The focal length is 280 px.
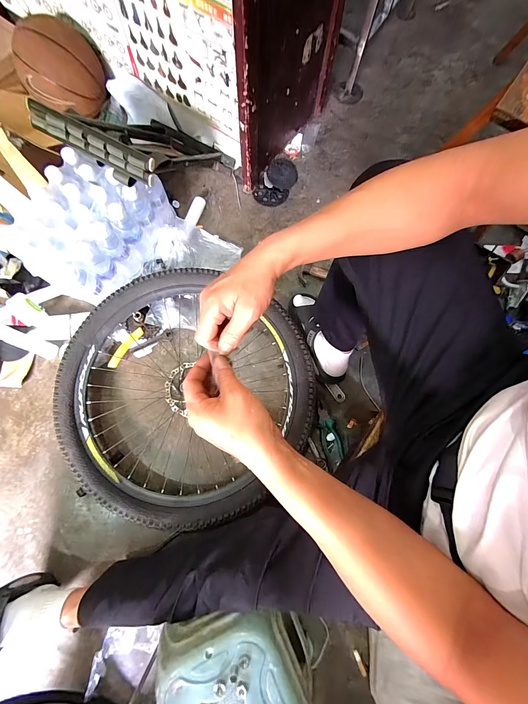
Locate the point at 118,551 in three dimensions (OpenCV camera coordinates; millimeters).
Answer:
(-370, 505, 703)

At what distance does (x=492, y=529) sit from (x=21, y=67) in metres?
1.38

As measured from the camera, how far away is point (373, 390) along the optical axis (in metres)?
0.79

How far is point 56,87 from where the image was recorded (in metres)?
0.80

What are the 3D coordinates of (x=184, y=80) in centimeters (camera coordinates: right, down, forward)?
(-21.5, -73.8, 75.4)

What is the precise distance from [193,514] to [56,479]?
15.11 inches

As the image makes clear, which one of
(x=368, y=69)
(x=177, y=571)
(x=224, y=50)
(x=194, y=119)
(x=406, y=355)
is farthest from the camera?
(x=368, y=69)

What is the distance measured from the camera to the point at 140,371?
2.550ft

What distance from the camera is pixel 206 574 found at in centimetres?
51.7

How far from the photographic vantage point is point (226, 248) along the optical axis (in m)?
0.86

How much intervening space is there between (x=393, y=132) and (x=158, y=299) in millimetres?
1061

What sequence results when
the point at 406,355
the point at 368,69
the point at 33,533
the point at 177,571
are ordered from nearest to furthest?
the point at 406,355
the point at 177,571
the point at 33,533
the point at 368,69

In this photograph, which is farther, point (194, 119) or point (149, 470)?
point (194, 119)

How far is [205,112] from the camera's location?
812 mm

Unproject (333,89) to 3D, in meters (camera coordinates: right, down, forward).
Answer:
(0.256, -0.965, 1.021)

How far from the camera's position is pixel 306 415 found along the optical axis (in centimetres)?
71.2

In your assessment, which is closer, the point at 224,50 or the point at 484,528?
the point at 484,528

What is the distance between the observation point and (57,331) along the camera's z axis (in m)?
0.78

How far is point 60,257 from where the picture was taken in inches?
26.94

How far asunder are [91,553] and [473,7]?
8.605 feet

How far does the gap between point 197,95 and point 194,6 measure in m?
0.20

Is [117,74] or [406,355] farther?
[117,74]

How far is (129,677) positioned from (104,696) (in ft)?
0.18
